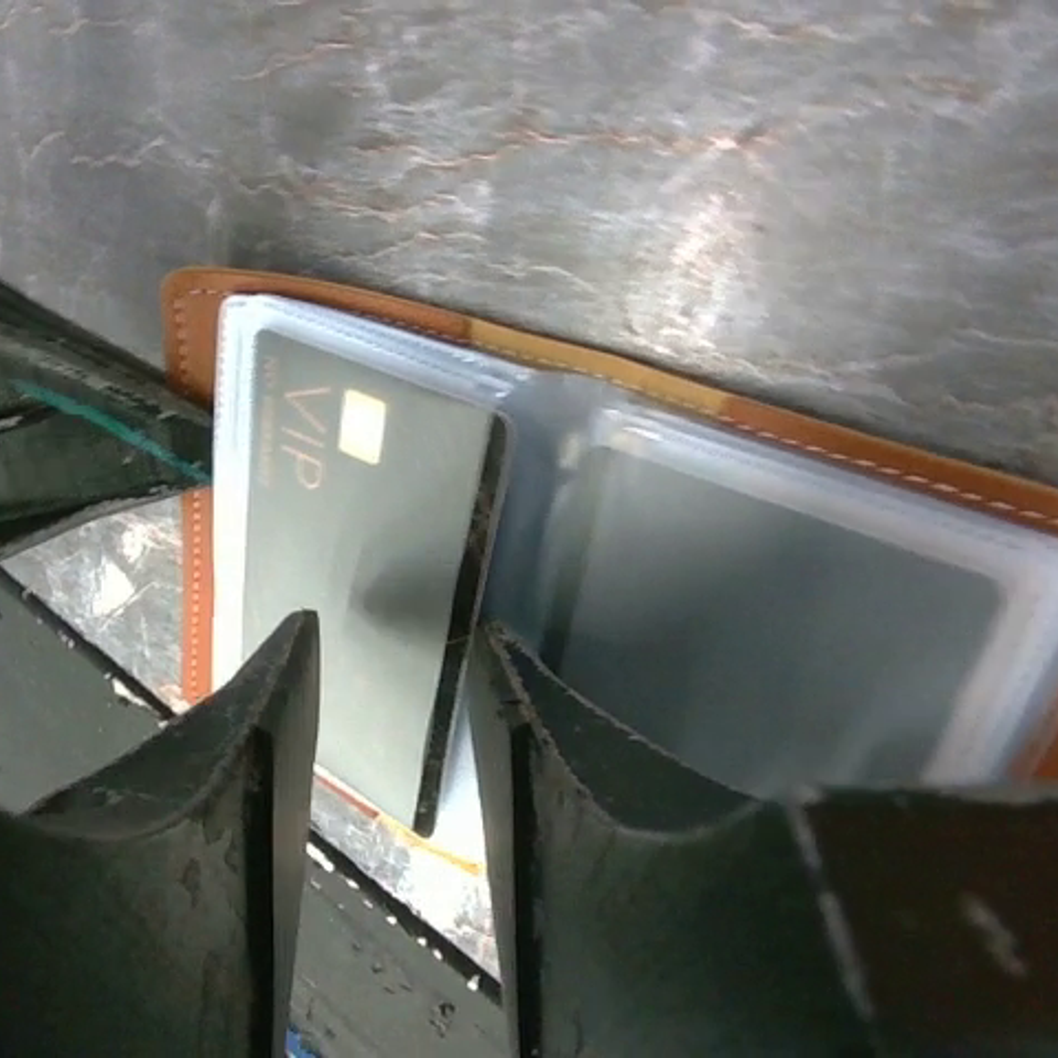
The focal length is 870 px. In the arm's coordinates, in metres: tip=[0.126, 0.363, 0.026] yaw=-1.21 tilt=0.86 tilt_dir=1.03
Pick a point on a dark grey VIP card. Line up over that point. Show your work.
Dark grey VIP card: at (375, 472)
Where the gripper would land: (391, 634)
Gap right in the picture ≈ 0.000 m
Gap up in the picture ≈ 0.029 m
Picture right, in the arm's axes = (cos(yaw), sin(yaw)) = (cos(-1.21), sin(-1.21)) = (0.353, -0.936)
Picture up, in the arm's axes = (-sin(yaw), cos(yaw)) = (0.936, 0.353)
Move = gap right × picture right + gap up × picture up = 0.000 × (0.353, -0.936) + 0.029 × (0.936, 0.353) = (0.027, 0.010) m
Target = tip + move = (0.126, 0.363) + (0.027, 0.010) = (0.153, 0.373) m
Distance to move = √(0.027² + 0.010²) = 0.029 m
Already lined up (within 0.02 m)? 0.029 ≥ 0.02, so no
